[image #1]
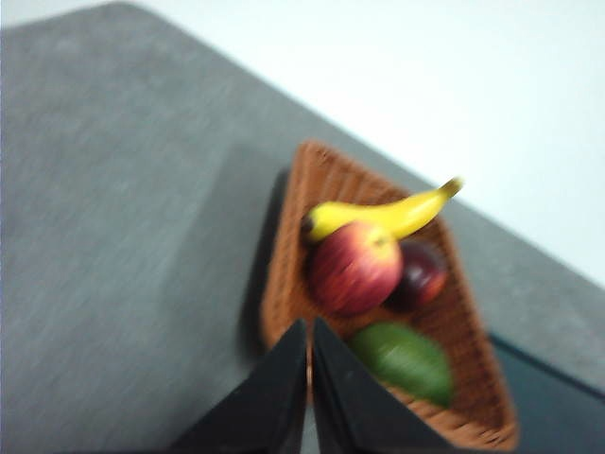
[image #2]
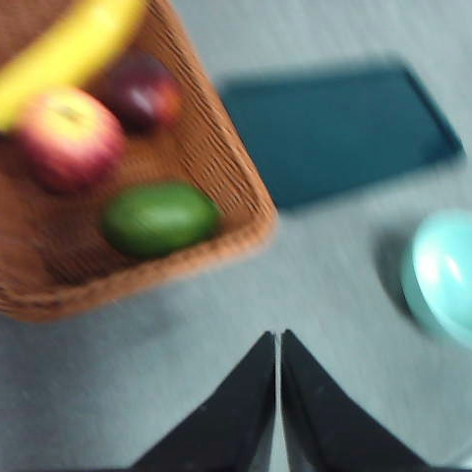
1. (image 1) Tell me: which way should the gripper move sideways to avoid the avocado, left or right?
left
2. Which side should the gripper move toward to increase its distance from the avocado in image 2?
right
